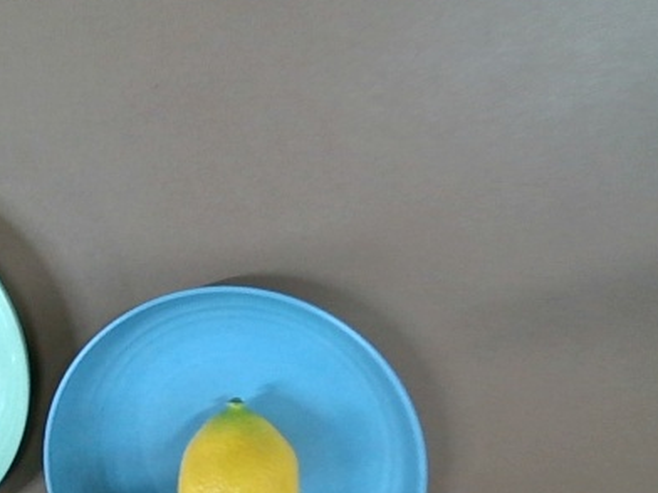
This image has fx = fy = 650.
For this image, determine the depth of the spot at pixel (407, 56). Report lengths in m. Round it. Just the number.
0.32
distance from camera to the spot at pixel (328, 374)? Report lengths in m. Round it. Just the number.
0.33
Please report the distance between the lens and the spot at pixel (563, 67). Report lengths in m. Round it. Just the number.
0.32
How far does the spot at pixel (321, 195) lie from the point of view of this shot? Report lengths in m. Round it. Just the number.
0.33
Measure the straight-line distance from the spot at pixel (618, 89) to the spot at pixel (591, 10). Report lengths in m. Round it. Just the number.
0.04
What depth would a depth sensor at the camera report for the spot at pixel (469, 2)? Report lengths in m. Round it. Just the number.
0.32
